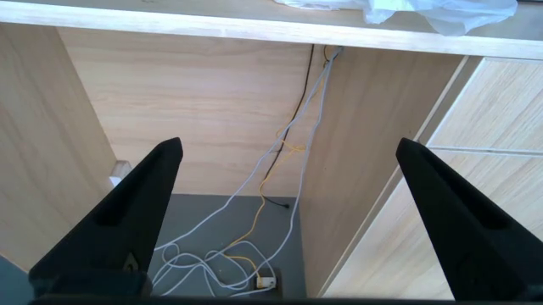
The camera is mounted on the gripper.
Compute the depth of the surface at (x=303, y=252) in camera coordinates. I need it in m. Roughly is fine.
1.10
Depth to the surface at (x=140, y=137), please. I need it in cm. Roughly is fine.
100
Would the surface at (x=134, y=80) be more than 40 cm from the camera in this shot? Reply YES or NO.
YES
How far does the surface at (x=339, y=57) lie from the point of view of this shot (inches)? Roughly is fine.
29
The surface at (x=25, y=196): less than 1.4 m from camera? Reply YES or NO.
YES
